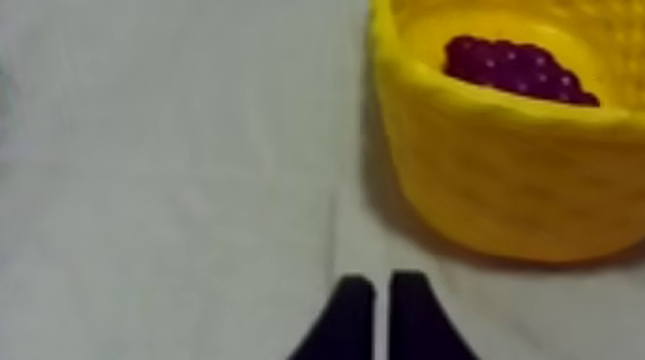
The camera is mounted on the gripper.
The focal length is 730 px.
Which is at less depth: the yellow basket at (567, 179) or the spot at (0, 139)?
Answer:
yellow basket at (567, 179)
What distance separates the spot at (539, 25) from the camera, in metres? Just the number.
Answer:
0.443
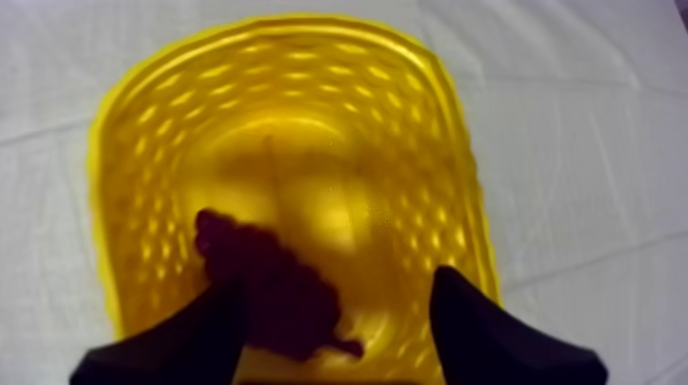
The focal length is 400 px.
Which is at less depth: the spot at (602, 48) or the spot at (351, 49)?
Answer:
spot at (351, 49)
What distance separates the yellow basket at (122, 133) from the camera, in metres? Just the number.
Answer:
0.167
